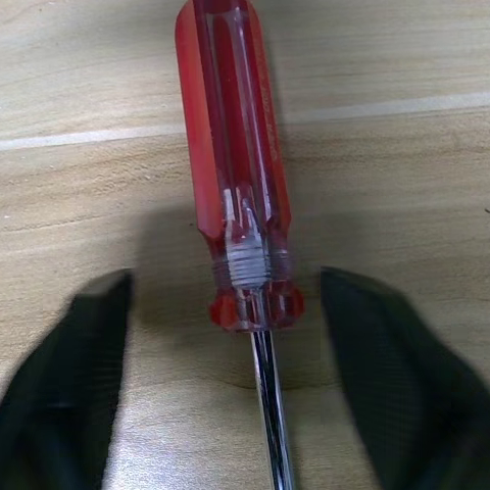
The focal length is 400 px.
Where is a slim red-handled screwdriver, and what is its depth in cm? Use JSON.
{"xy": [238, 176], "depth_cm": 9.8}
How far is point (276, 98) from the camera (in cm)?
11.8
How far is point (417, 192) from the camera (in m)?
0.111
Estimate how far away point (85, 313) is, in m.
0.077
